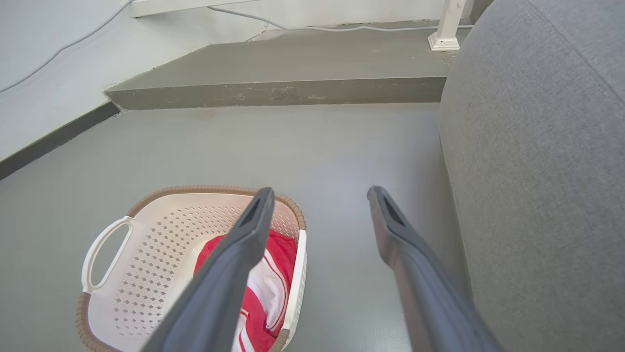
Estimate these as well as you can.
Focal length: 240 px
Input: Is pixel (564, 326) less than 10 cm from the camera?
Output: No.
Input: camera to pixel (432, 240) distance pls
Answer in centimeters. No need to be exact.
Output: 41 cm.
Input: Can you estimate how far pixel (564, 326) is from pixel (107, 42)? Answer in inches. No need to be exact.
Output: 40 in.
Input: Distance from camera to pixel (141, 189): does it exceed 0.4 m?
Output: Yes.
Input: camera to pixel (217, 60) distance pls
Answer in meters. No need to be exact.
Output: 0.75 m.
